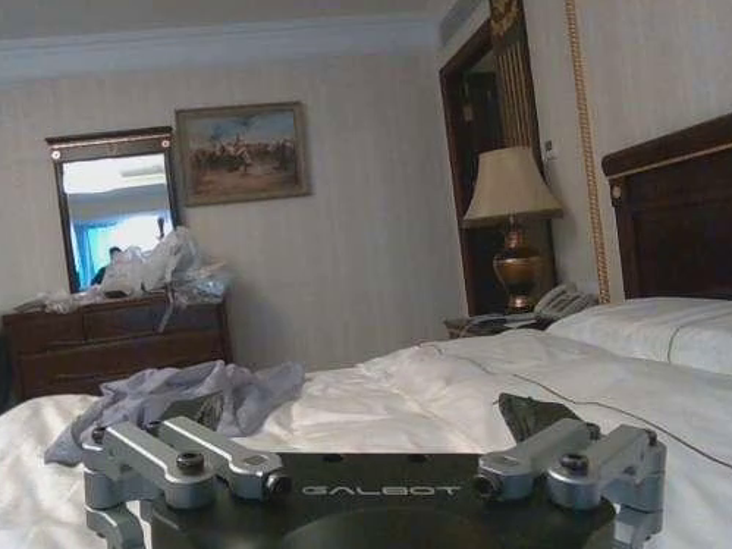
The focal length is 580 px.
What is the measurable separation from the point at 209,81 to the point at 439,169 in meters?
1.63

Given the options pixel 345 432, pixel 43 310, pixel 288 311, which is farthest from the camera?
pixel 288 311

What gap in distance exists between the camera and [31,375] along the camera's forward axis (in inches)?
116.40

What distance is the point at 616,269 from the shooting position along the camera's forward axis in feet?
7.56

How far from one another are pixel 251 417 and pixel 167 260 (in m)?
2.15

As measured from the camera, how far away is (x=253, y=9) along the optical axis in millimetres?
3450

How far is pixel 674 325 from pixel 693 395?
2.396 feet

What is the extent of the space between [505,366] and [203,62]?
3139 millimetres

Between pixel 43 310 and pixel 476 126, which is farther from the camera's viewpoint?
pixel 476 126

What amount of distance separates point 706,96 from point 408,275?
91.01 inches

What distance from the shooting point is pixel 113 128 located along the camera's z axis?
351.2cm

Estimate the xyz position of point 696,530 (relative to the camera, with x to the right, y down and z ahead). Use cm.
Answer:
(29.3, 22.8, 52.3)

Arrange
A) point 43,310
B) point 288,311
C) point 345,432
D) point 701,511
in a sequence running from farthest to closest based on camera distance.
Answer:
point 288,311 → point 43,310 → point 345,432 → point 701,511

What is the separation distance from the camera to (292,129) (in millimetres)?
3739

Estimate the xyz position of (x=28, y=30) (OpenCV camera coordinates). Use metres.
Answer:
(-1.981, -1.437, 3.224)

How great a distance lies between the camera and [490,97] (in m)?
3.61

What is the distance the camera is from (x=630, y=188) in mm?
2081

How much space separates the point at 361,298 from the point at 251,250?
2.595 feet

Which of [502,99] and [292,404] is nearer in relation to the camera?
[292,404]

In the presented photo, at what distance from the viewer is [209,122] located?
3.63 meters

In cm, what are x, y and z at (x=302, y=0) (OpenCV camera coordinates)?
(-38.5, -166.5, 344.4)

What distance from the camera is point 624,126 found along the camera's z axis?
2.15m

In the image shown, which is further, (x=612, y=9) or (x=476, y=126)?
(x=476, y=126)
